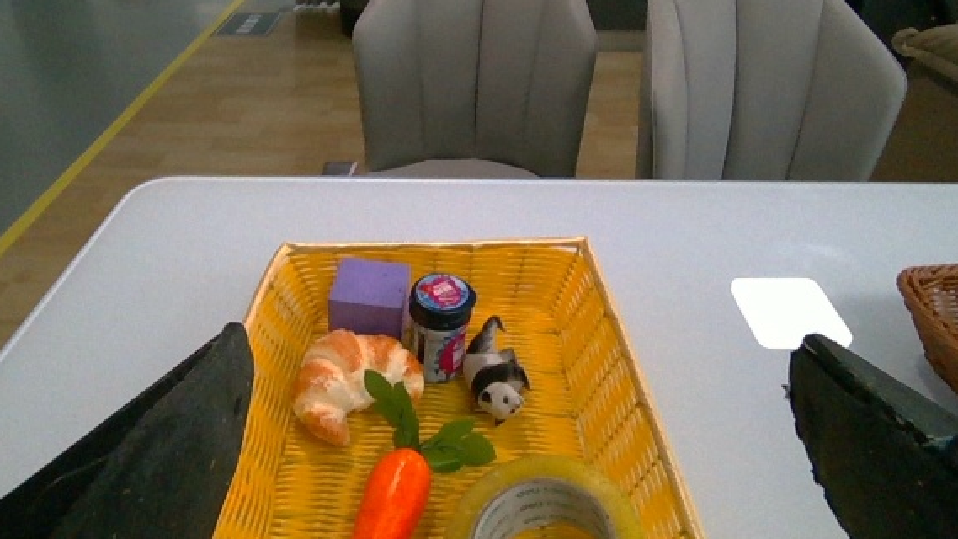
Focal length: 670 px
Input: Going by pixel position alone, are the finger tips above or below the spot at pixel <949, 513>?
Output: above
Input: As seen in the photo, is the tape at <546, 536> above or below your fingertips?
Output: below
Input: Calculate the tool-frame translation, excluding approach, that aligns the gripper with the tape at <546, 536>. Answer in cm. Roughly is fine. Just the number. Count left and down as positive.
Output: [-5, 32]
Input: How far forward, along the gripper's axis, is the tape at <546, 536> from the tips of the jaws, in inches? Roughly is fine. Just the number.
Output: 7
